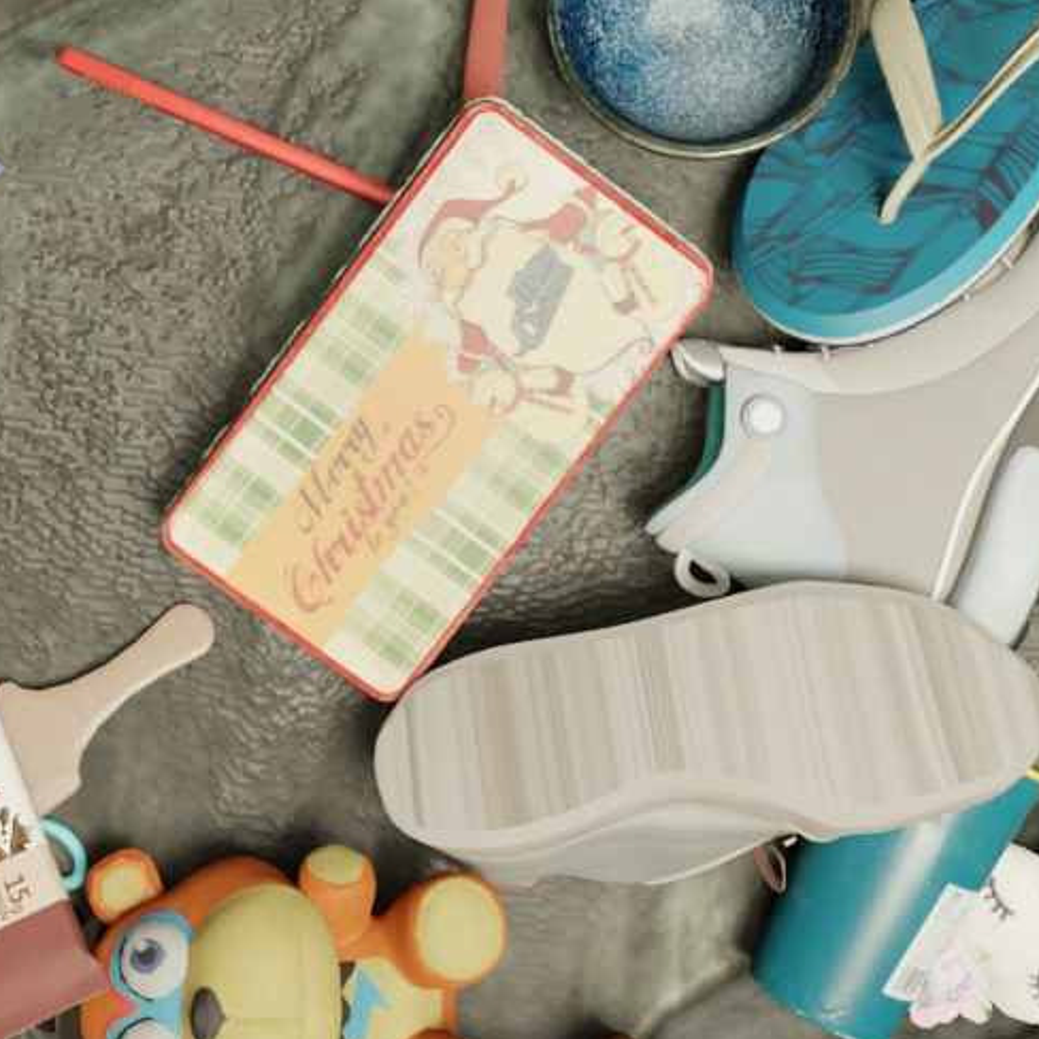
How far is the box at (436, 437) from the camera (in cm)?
72.1
